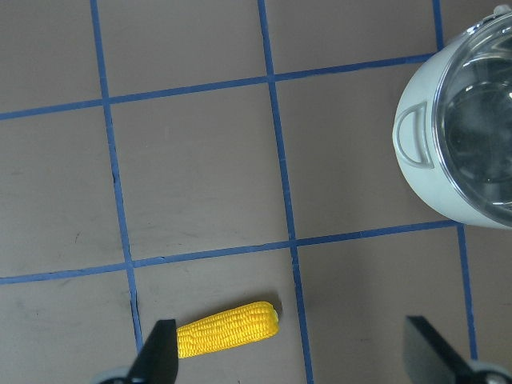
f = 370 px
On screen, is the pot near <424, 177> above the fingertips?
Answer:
yes
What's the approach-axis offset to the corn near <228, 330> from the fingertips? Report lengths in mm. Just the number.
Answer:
319
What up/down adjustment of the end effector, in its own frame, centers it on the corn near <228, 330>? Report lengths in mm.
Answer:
160 down
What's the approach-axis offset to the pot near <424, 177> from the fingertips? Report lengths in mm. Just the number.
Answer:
290
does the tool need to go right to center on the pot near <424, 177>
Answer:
yes
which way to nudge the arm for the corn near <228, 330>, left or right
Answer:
left
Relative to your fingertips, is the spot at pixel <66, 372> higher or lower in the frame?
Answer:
lower
